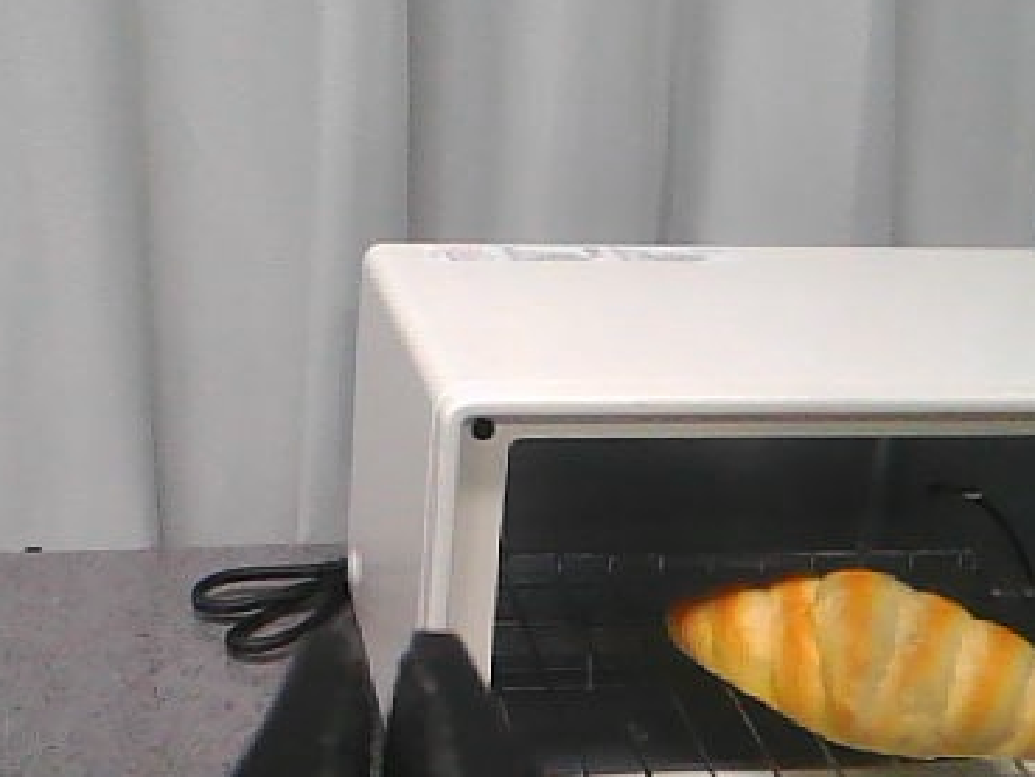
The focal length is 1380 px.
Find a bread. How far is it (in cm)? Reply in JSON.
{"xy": [879, 663], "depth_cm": 47.4}
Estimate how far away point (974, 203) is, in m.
0.821
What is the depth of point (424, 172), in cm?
76.1
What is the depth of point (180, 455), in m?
0.777
